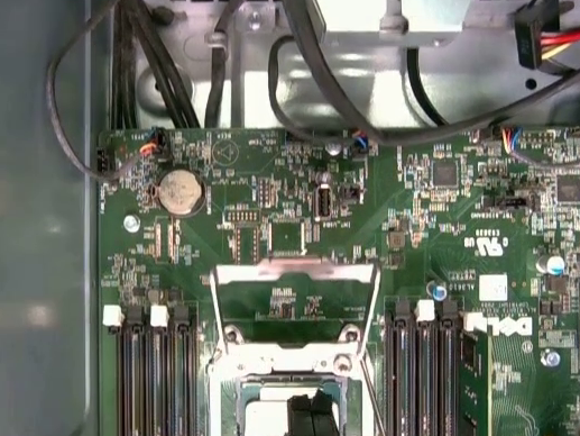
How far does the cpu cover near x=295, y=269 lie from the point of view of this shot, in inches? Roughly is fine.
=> 8 in
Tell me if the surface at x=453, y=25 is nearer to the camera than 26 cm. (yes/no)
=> yes
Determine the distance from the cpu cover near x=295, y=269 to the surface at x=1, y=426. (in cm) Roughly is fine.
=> 13 cm
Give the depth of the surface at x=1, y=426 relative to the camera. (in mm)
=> 136 mm
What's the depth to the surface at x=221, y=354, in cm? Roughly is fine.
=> 20 cm
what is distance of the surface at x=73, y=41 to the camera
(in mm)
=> 176 mm
